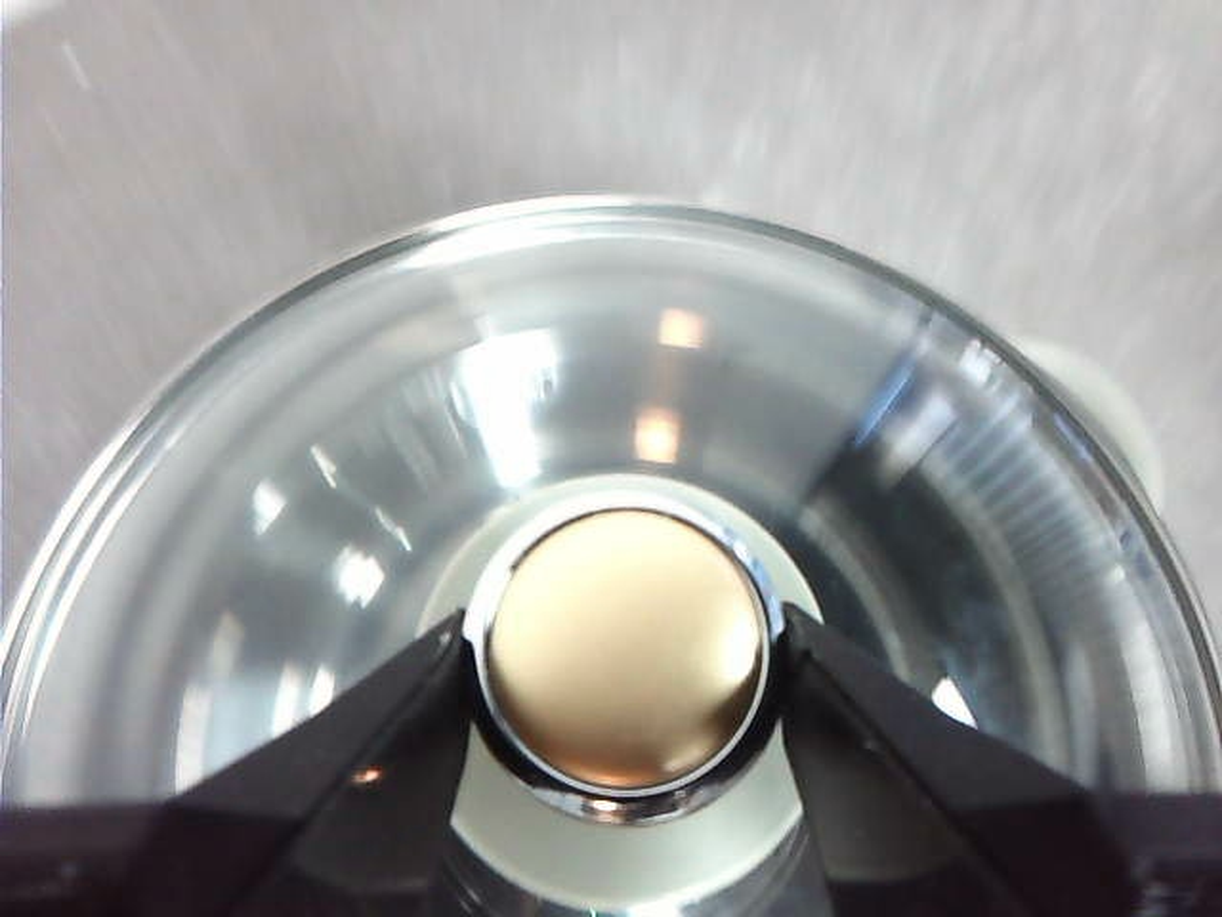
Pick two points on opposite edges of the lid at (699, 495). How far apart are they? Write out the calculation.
Actual span ≈ 19.6 cm
Opposite edges: (72, 503), (1137, 490)
Apparent span = √((1137 - 72)² + (503 - 490)²) = 1065 px
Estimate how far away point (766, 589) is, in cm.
11.1
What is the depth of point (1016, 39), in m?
0.422
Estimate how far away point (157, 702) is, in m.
0.168
